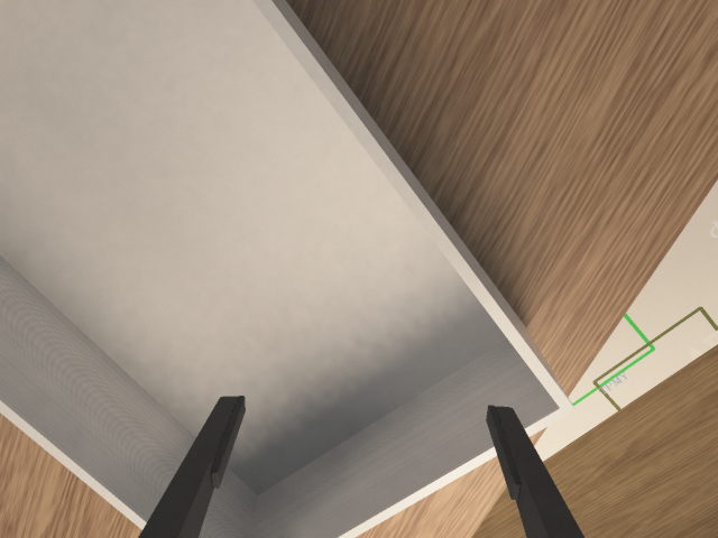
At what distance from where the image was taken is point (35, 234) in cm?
26.5

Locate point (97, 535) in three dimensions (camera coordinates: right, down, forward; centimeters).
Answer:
(-15.9, 16.2, 34.0)

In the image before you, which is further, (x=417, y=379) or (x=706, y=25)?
(x=417, y=379)

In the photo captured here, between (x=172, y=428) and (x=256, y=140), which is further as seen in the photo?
(x=172, y=428)

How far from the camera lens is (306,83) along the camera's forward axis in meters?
0.240

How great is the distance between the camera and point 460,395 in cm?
27.5

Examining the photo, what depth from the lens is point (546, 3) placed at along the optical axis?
232mm

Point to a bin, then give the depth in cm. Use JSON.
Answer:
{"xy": [235, 272], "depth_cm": 27.3}

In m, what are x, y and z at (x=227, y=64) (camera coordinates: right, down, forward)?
(-0.056, -0.087, 0.237)

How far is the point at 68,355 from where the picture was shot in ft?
0.878

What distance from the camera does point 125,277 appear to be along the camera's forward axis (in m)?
0.274

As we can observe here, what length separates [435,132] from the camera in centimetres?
25.1

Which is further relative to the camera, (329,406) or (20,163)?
(329,406)

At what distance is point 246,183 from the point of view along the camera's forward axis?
10.10 inches

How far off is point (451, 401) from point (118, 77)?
212 millimetres

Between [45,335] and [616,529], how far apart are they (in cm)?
142.1

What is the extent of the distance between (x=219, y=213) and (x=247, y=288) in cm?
4.0

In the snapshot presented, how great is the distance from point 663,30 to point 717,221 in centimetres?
9.4
